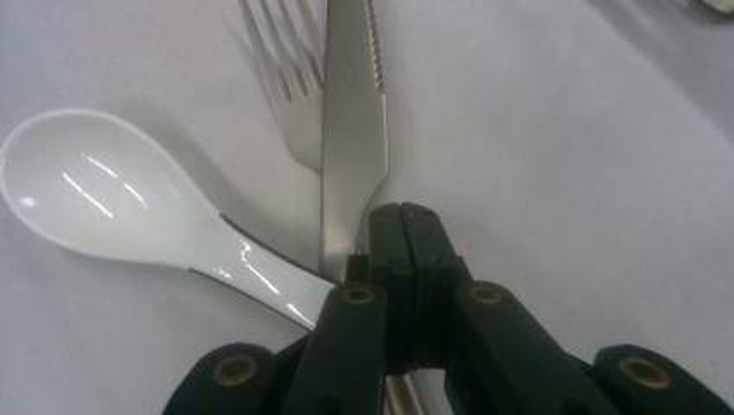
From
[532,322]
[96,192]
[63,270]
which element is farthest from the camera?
[63,270]

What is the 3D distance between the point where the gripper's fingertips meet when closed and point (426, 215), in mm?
21

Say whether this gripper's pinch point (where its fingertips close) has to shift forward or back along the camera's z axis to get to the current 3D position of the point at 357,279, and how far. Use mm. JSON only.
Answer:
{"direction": "back", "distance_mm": 34}

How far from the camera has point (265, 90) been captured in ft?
0.43

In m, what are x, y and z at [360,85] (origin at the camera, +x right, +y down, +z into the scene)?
(-0.002, -0.038, 0.116)

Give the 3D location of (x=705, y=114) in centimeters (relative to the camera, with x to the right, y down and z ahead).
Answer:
(10.8, -3.0, 11.9)

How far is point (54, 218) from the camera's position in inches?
4.00

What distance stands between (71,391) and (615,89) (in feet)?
0.66

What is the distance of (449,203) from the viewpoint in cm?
12.1

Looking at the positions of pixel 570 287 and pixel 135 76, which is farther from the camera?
pixel 135 76

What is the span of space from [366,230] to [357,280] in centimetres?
2.8

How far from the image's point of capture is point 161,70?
0.450ft

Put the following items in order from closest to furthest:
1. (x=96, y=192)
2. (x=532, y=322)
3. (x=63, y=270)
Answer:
(x=532, y=322)
(x=96, y=192)
(x=63, y=270)

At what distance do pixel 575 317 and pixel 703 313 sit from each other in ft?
0.12

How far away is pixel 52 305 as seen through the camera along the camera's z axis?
125 mm

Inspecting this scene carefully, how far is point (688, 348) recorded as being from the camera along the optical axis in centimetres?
10.8

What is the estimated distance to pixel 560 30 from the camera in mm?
128

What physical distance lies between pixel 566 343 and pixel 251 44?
14.4 cm

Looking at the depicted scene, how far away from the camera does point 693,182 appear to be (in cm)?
11.6

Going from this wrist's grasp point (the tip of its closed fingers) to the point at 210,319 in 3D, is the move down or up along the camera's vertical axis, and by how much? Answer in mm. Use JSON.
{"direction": "down", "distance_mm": 29}

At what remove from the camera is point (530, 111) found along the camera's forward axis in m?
0.12

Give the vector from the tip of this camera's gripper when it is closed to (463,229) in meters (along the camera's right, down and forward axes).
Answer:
(0.022, 0.000, 0.006)

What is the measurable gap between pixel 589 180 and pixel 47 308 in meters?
0.18

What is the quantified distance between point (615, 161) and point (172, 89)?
0.502 feet

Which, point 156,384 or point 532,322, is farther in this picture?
point 156,384

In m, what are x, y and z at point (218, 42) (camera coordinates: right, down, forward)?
(-0.054, -0.061, 0.137)

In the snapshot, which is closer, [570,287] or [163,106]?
[570,287]
